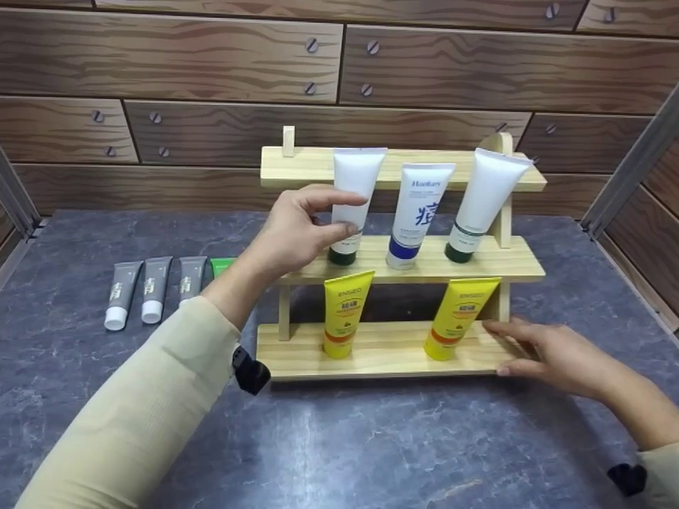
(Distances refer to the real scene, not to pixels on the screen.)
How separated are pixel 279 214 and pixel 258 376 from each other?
171mm

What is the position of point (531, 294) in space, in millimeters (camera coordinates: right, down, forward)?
(340, 72, 709)

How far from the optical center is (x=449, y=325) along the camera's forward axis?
1.595ft

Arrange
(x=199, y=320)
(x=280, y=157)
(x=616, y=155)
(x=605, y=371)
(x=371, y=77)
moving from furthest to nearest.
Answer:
(x=616, y=155), (x=371, y=77), (x=280, y=157), (x=605, y=371), (x=199, y=320)

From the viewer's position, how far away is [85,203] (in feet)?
2.404

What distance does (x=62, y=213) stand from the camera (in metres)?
0.736

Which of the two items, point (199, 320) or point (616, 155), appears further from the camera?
point (616, 155)

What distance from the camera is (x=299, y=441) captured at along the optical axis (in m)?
0.490

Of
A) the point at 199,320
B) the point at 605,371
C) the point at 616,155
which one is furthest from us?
the point at 616,155

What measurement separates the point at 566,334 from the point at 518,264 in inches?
4.24

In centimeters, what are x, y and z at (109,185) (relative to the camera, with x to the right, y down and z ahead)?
(-44.6, -13.4, 71.3)

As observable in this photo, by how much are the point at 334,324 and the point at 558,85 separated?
0.569 metres

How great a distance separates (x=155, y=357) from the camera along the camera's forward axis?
0.320m

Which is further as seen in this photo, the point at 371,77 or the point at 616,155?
the point at 616,155

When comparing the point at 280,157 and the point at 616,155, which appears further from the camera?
the point at 616,155

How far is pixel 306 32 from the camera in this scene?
56.4 centimetres

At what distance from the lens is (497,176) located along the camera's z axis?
1.494 ft

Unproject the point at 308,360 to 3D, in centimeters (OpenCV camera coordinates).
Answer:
(-4.3, 14.3, 51.5)

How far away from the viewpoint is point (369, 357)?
52.9 cm

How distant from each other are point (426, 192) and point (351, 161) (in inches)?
3.70

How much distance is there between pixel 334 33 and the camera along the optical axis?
22.40 inches

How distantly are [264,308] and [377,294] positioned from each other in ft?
0.628

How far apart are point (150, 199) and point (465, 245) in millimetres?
597
